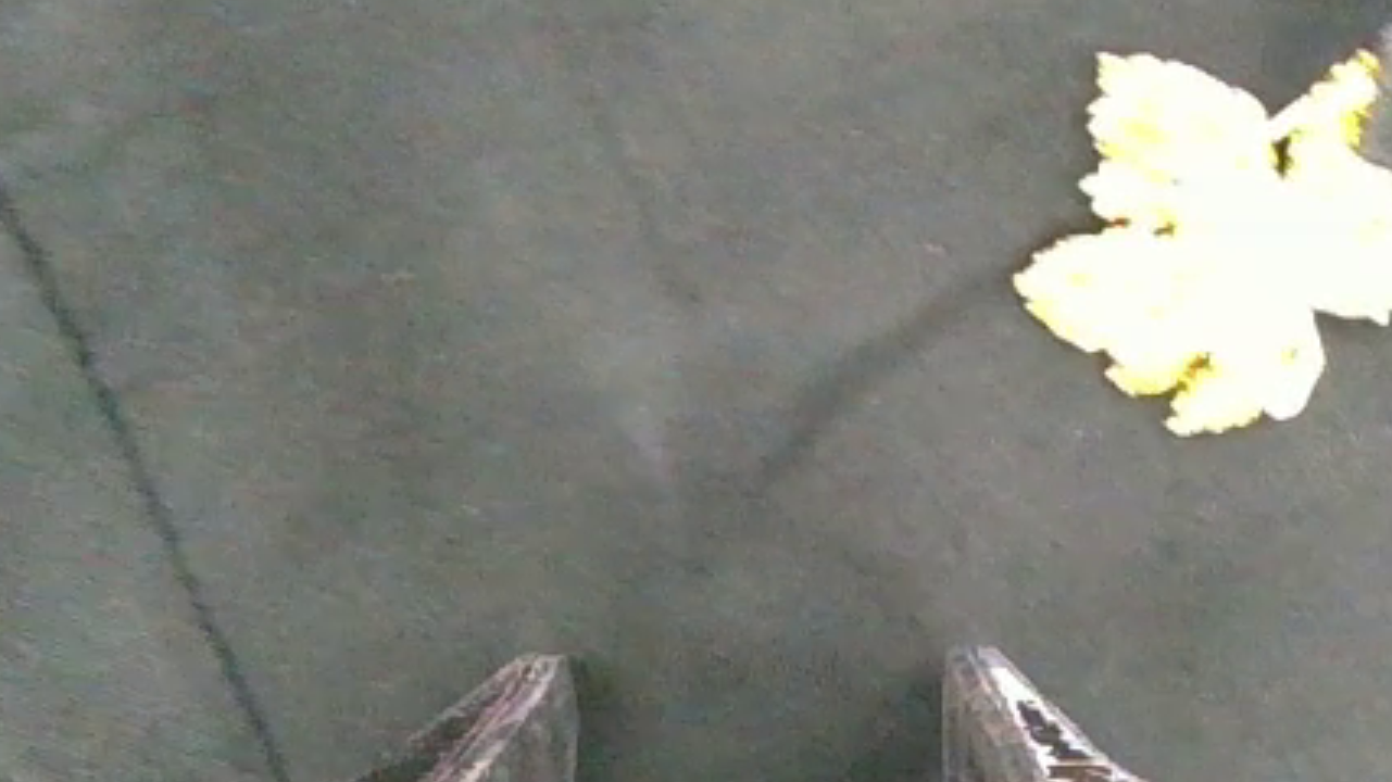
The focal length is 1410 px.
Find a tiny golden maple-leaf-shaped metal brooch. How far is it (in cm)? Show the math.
Position in the image: (1256, 242)
Opposite edges: (1098, 58), (1315, 323)
Apparent size = √((1315 - 1098)² + (323 - 58)²) = 343 px
Real size ≈ 3.7 cm
Distance = focal length · real size / apparent size = 1410 · 3.7 / 343 = 15.2 cm
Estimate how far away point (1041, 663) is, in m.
0.143
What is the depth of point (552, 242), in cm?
13.6
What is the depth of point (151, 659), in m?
0.125
